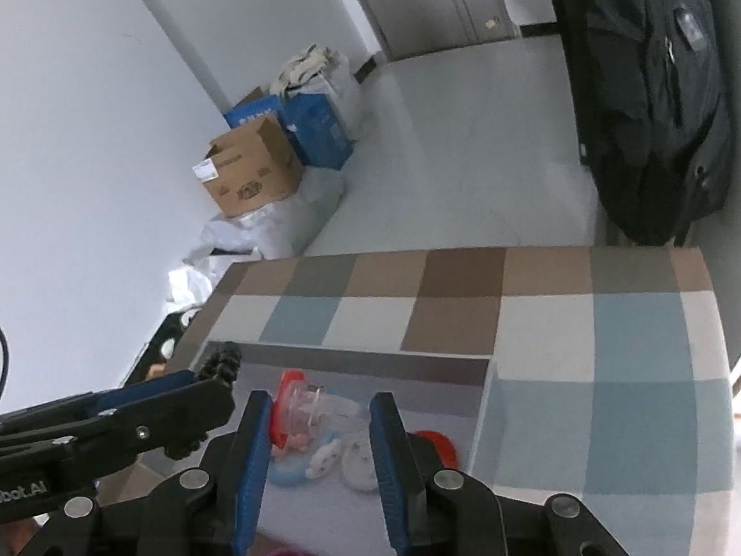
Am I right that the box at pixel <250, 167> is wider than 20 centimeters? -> yes
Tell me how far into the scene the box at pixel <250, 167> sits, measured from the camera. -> Around 1.086 meters.
